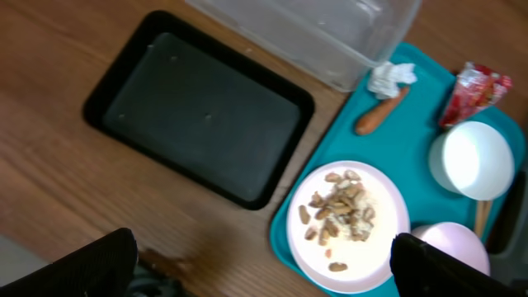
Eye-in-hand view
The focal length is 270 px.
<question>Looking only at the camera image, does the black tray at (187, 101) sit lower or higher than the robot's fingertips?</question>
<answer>Higher.</answer>
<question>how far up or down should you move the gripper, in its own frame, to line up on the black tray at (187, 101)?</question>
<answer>3.7 cm down.</answer>
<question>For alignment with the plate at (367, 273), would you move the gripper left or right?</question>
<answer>Right.</answer>
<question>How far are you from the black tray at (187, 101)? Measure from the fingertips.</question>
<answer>33.0 cm.</answer>
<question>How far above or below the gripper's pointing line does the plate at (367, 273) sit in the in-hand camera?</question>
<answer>26.5 cm down.</answer>
